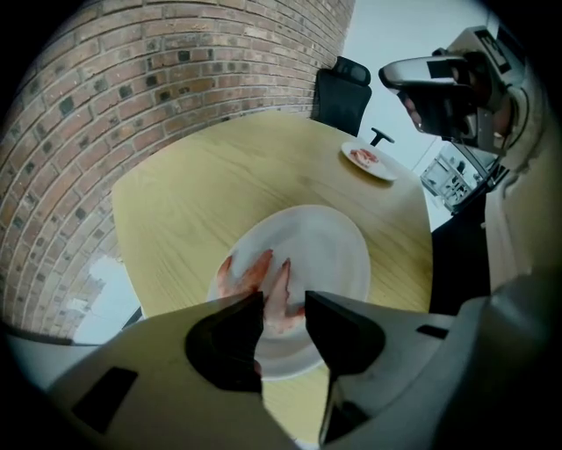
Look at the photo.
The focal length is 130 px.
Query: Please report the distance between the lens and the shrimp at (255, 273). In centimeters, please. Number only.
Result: 11.5
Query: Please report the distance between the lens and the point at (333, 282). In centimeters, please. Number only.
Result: 12.0
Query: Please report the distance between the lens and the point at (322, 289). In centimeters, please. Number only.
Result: 11.8
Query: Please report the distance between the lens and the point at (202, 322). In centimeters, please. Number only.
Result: 4.6
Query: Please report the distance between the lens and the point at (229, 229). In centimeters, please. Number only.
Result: 14.1
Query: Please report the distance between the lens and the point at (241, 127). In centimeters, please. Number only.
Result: 30.7
